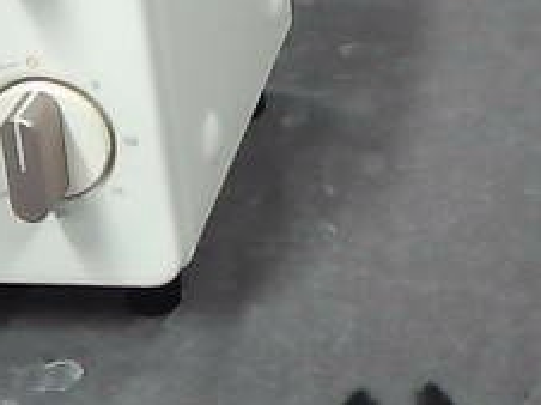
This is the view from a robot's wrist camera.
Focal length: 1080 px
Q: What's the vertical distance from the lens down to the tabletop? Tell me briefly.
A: The camera is 8.7 in above the tabletop.
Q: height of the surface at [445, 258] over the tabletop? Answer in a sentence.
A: Relative to the tabletop, the height of the surface at [445, 258] is 0.0 in.
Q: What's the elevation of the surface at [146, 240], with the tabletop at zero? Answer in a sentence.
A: Measured up from the tabletop, the surface at [146, 240] is at 1.7 in.
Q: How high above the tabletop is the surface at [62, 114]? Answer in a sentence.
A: Relative to the tabletop, the height of the surface at [62, 114] is 3.4 in.
